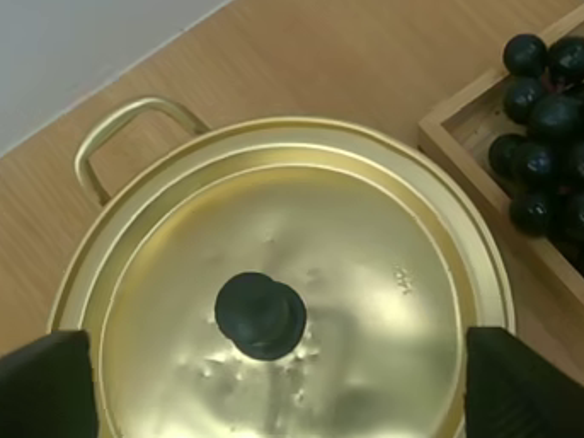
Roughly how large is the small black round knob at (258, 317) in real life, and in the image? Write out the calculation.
Real size ≈ 2.5 cm
Edges: (242, 350), (276, 282)
Apparent size = √((276 - 242)² + (350 - 282)²) = 76 px
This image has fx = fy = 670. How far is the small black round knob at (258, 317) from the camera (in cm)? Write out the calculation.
Distance = focal length × real size / apparent size = 670 × 2.5 / 76 = 22.0 cm
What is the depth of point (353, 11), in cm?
37.7
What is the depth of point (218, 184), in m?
0.268
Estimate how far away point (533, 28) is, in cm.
35.4
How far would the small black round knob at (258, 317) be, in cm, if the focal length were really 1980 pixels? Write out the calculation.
Distance = focal length × real size / apparent size = 1980 × 2.5 / 76 = 65.1 cm
